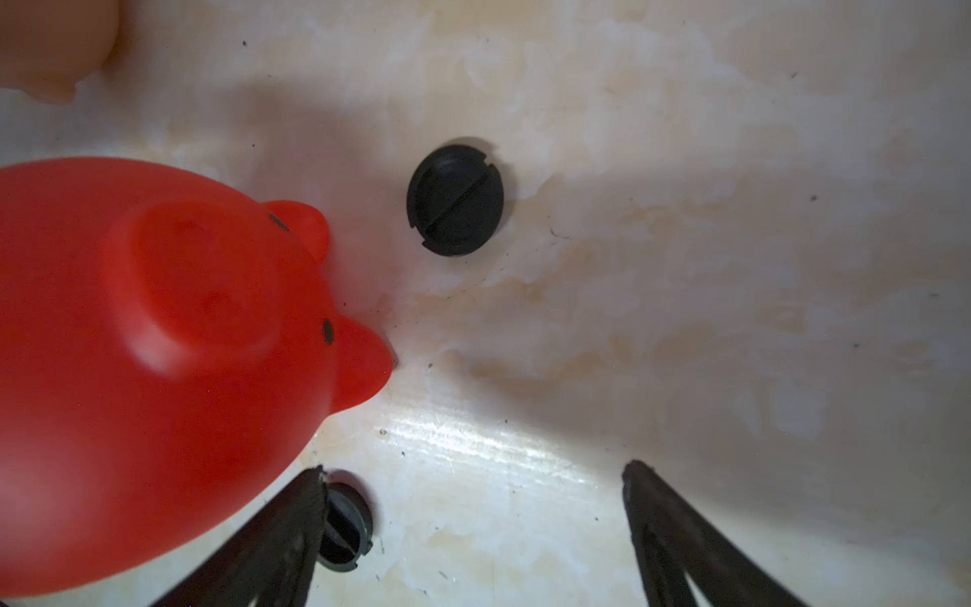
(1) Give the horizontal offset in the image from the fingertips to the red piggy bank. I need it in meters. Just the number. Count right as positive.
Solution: -0.061
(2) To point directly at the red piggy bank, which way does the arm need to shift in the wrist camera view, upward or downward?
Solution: up
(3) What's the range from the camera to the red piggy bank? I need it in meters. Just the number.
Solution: 0.071
